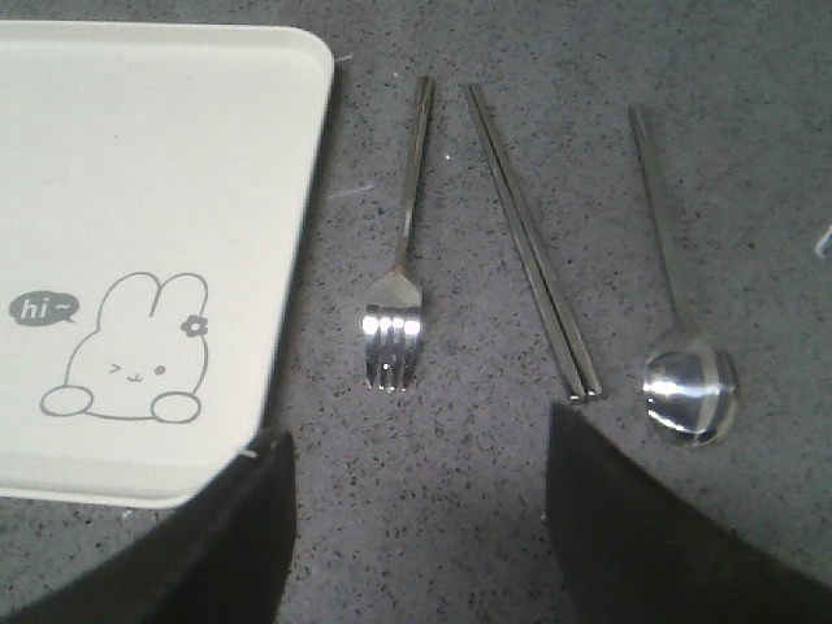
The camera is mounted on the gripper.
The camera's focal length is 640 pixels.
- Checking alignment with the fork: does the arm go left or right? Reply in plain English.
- Left for the fork.
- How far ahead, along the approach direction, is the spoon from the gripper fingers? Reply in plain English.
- Roughly 13.8 centimeters ahead of the tips.
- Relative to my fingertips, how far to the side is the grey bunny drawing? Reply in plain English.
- From here, 12.1 centimeters left.
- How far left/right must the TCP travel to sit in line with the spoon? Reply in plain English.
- About 10.9 centimeters right, I think.
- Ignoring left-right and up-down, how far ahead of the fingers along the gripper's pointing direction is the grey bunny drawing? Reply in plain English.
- 14.7 centimeters or so.
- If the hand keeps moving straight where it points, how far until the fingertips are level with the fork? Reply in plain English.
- Looks like 16.0 centimeters.
